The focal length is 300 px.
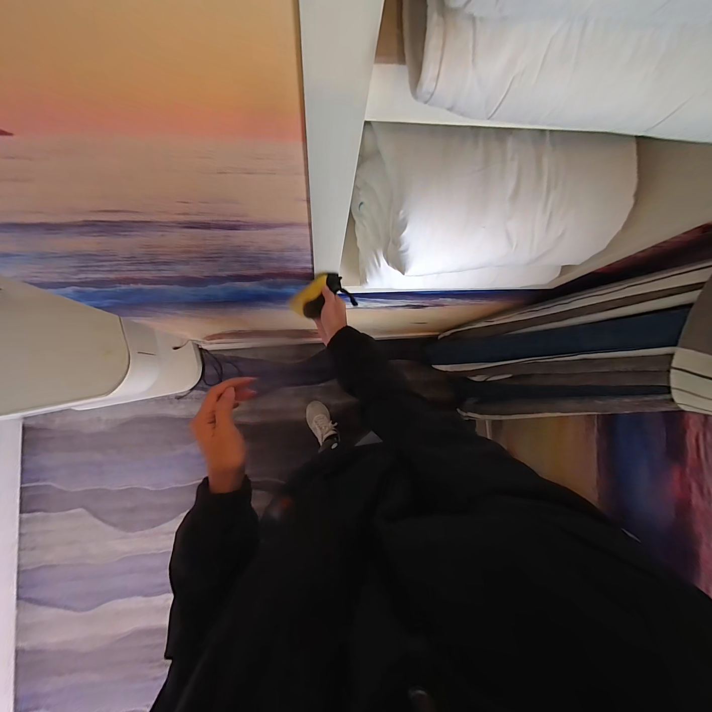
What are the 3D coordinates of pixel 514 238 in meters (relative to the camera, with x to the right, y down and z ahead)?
(0.269, -0.199, 0.506)

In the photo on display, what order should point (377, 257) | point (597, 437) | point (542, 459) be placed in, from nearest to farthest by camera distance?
point (377, 257) → point (597, 437) → point (542, 459)

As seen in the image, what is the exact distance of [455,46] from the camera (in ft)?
0.58

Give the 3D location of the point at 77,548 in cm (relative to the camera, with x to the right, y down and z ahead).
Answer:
(-111.8, 77.1, 119.8)

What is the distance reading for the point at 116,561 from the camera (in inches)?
48.46

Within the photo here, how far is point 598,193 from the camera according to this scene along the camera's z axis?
1.600ft

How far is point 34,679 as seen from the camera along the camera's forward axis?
1.12m

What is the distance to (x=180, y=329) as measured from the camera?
1.05m

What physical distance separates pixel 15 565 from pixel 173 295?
1367 mm

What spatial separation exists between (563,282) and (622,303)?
122 millimetres

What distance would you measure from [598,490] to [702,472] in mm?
262

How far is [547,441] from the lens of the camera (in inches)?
39.82

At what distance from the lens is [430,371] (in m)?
1.43

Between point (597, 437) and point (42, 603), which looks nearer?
point (597, 437)

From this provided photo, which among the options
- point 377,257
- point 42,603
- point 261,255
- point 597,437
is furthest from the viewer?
point 42,603

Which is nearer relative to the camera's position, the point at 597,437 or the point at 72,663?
the point at 597,437

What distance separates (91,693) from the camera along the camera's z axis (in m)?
1.19

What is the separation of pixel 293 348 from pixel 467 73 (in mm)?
1323

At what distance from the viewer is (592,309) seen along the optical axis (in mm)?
720

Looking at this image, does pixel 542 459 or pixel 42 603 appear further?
pixel 42 603

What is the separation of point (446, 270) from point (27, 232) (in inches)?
23.40

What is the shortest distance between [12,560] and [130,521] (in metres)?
0.37

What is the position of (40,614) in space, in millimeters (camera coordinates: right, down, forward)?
(-1217, 996, 1152)
